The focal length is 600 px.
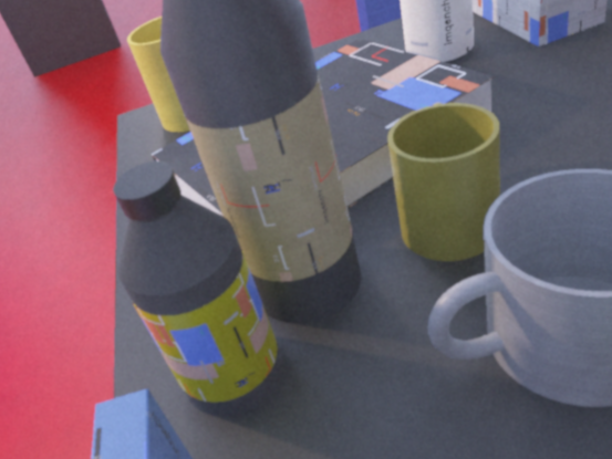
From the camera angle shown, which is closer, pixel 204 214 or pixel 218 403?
pixel 204 214

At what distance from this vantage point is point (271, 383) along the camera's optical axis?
351 millimetres

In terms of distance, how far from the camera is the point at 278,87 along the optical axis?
11.39 inches

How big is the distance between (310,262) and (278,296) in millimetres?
36

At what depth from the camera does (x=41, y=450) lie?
1.110m

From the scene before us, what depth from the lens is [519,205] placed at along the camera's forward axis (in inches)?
13.08

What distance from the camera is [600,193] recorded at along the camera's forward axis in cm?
32.8

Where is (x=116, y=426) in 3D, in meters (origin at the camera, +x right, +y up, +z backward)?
(-0.088, -0.092, -0.269)

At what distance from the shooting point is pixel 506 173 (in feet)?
1.523

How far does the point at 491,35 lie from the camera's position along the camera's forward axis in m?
0.637

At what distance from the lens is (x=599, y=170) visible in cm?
32.2

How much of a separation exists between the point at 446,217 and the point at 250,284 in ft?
0.453

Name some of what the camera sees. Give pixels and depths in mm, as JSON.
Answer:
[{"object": "mug", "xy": [445, 186], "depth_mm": 367}, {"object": "bottle", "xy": [195, 293], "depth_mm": 285}]

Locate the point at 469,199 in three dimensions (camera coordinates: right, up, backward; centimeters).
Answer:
(9.9, 1.8, -37.5)

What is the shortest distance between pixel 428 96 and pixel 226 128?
0.257 metres
